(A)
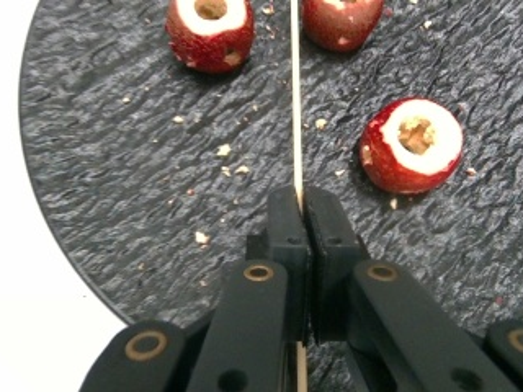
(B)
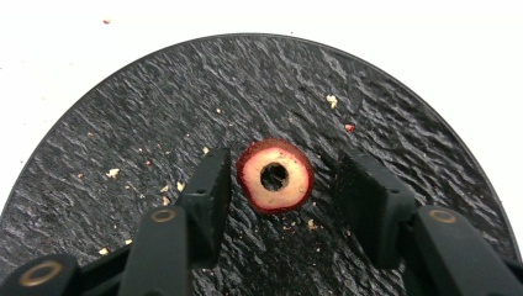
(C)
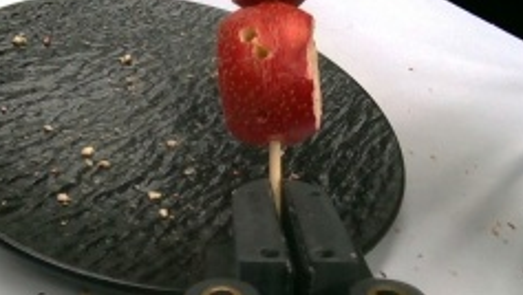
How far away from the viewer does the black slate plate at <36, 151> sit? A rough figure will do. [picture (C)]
18cm
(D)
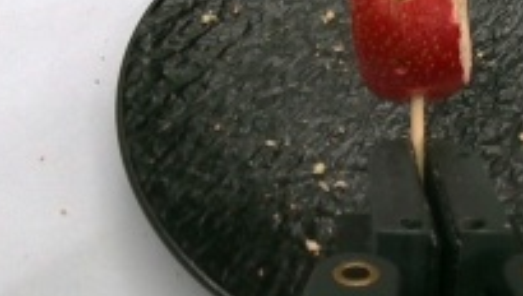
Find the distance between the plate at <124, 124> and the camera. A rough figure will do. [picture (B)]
12cm
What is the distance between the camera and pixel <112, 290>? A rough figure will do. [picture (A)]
10cm
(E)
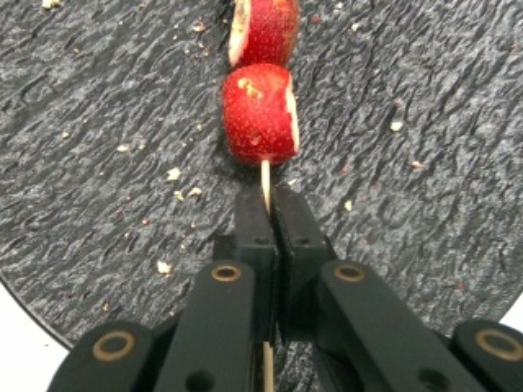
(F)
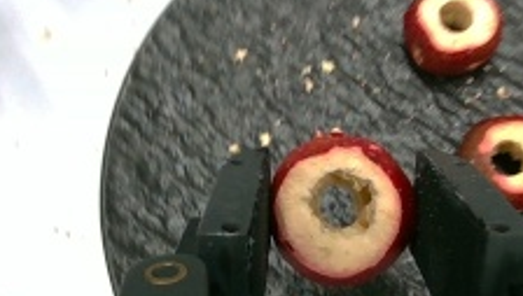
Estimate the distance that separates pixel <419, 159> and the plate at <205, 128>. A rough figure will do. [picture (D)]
11cm
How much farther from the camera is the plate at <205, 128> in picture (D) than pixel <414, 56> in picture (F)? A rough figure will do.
3cm
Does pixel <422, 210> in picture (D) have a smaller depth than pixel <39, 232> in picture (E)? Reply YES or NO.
YES
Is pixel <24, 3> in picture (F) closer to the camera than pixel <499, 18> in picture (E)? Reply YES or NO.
NO
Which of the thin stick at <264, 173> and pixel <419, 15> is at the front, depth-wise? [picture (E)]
The thin stick at <264, 173>
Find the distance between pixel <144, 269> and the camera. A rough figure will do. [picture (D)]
19cm
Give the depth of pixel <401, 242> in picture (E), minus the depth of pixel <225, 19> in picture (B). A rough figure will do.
-2cm
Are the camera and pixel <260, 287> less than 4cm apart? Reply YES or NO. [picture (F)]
NO
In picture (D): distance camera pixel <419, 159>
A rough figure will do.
10cm
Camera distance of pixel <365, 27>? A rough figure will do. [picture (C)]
40cm
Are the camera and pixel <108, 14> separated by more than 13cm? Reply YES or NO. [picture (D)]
YES
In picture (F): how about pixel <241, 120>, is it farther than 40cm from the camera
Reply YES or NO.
NO
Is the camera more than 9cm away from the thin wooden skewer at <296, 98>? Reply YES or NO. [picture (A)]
YES
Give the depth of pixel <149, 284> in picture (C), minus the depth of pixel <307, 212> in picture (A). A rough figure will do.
4cm
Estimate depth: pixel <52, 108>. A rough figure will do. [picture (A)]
12cm
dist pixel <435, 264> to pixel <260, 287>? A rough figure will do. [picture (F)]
3cm
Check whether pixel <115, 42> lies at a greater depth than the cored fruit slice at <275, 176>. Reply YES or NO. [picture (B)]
YES
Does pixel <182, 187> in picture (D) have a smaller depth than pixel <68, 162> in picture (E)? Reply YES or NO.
NO
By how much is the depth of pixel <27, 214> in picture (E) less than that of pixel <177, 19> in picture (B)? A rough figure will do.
5cm
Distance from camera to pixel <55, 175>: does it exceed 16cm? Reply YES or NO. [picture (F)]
YES
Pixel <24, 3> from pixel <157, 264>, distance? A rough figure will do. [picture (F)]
21cm
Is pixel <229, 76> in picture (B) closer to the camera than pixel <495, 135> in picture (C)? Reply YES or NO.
YES
